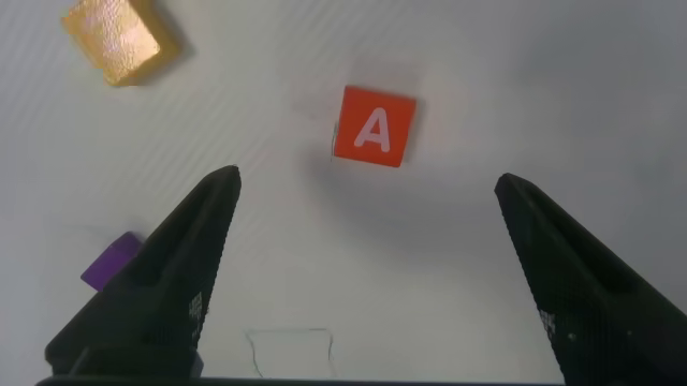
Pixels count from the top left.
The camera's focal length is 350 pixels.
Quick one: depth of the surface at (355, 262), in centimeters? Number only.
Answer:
18.8
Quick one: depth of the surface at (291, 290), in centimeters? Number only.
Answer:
19.5
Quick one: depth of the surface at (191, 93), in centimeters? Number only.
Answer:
15.7
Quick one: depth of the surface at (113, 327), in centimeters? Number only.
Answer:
6.4
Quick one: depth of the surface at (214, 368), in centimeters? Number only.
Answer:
21.8
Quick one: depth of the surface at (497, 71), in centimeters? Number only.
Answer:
15.2
